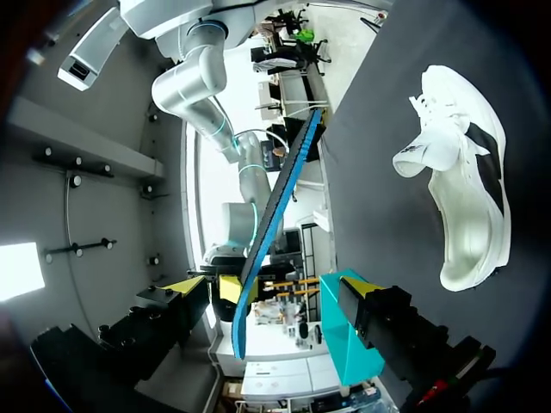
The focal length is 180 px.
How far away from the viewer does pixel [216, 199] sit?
10.6ft
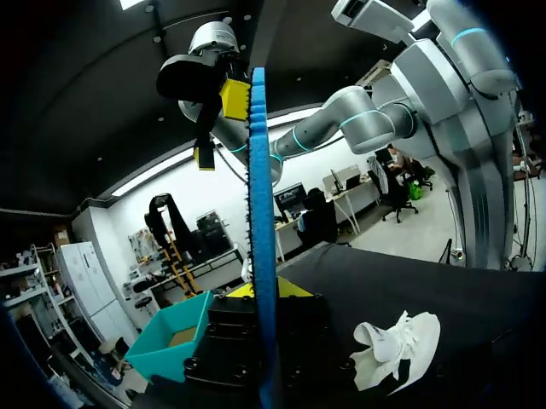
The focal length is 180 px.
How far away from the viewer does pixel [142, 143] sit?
8.3ft
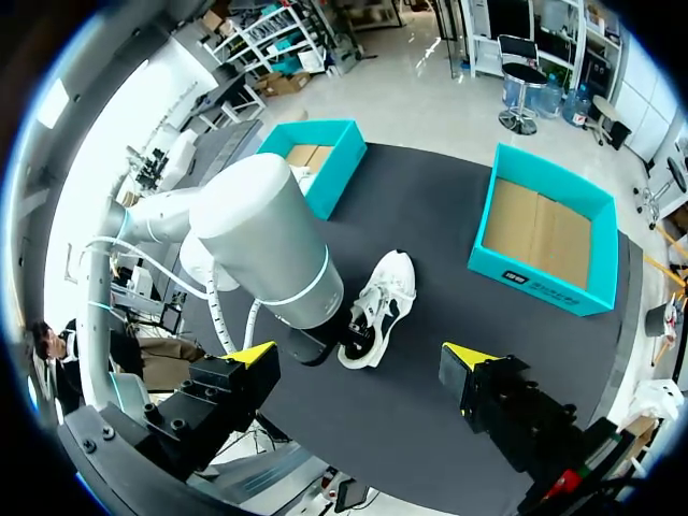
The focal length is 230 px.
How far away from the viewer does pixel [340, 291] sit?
0.9ft
